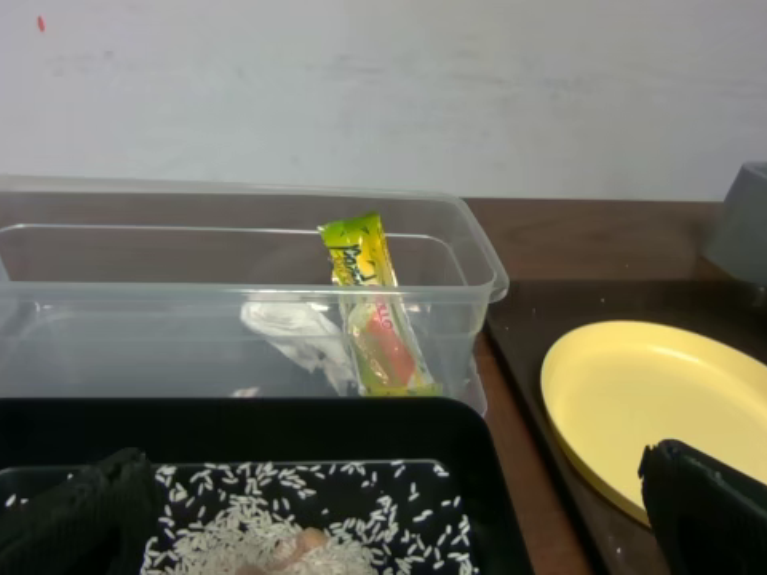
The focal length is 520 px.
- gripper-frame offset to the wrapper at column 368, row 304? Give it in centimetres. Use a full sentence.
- Using the gripper's own axes, the move from the fingertips to the wrapper at column 368, row 304 is 1.3 cm to the left, 5.1 cm down and 16.1 cm forward.
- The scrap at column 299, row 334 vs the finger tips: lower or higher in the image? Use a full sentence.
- In the image, the scrap at column 299, row 334 appears higher than the finger tips.
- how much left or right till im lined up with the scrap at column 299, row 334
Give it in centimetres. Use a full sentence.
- Measured left/right from the fingertips, the scrap at column 299, row 334 sits 4.9 cm to the left.
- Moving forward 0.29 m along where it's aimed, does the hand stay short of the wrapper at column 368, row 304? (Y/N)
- N
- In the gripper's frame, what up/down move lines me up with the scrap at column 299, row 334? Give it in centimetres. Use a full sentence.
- The up/down move of the end effector in its own frame that lines it up with the scrap at column 299, row 334 is 6.8 cm down.
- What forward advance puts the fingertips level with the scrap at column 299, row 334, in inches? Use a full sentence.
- Moving straight along its axis, the tool tip reaches the level of the scrap at column 299, row 334 after 6.3 in.
